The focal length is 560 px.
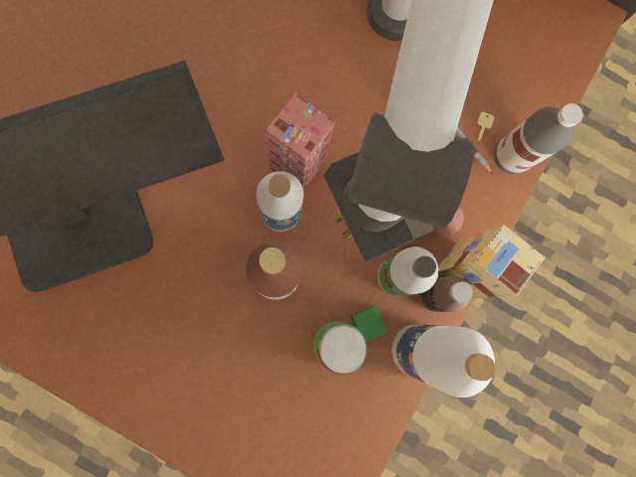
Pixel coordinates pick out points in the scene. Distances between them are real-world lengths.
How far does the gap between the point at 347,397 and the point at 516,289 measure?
33.9 cm

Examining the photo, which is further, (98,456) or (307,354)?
(98,456)

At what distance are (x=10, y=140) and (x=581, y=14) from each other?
3.238 feet

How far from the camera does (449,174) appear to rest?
0.456 meters

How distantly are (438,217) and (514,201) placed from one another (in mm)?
566

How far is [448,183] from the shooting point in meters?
0.457

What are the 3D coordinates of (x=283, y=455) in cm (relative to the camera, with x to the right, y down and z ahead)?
(-5.5, 35.1, 90.2)

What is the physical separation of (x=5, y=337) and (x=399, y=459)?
4.014 feet

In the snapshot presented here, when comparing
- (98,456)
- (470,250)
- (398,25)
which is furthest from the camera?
(98,456)

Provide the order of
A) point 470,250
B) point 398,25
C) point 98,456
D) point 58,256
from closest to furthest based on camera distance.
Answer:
point 470,250
point 58,256
point 398,25
point 98,456

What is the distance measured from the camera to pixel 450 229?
0.921 m

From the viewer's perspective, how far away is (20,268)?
909 mm

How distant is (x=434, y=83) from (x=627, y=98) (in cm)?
180.7

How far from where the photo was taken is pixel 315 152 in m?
0.796

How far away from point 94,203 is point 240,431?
42.7 centimetres

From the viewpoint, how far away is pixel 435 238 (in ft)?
3.168

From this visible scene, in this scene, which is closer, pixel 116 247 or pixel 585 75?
pixel 116 247

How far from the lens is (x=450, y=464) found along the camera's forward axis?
171.9 centimetres

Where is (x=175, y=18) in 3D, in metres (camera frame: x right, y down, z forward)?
(-0.254, -0.392, 0.993)

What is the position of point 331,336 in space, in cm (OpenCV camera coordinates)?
(1.9, 13.9, 79.4)

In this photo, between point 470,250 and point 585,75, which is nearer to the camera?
point 470,250

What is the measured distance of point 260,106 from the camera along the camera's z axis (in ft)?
3.214

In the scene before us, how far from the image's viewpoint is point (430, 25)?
42.5 cm
